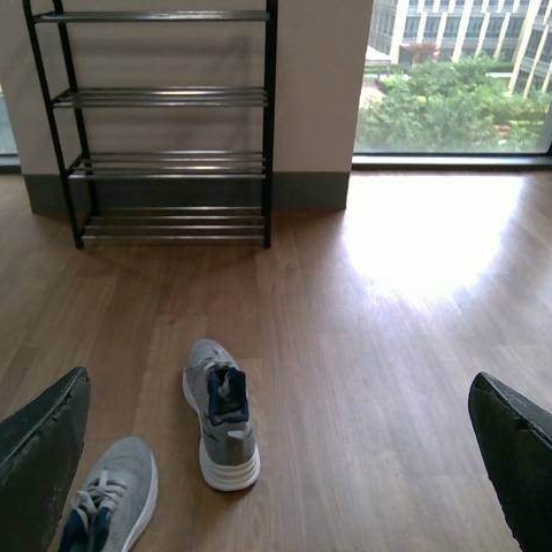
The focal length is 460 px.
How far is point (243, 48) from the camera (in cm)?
104.1
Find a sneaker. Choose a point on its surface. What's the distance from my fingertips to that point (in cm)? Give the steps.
Where the fingertips would meet: pixel (278, 384), depth ≈ 10.0 cm
Sneaker: pixel (215, 393), depth ≈ 57.7 cm
Forward = object depth - fingertip depth = 57.7 - 10.0 = 47.7 cm
Right of the fingertips ≈ -4.2 cm
Down from the fingertips ≈ 11.9 cm
Total distance = sqrt(forward^2 + right^2 + down^2) = sqrt(47.7^2 + (-4.2)^2 + 11.9^2) = 49.3 cm
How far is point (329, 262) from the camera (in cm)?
108.1
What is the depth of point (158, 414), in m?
0.713
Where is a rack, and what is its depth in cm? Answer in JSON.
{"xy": [93, 166], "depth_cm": 121.2}
